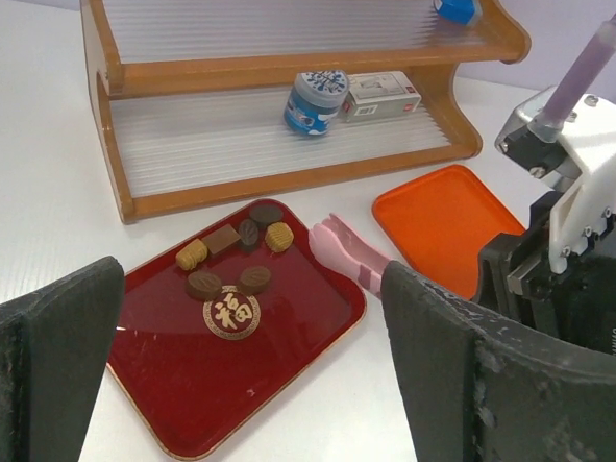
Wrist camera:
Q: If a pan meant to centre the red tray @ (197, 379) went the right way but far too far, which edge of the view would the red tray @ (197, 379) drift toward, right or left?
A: right
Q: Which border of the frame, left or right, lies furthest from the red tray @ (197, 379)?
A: right
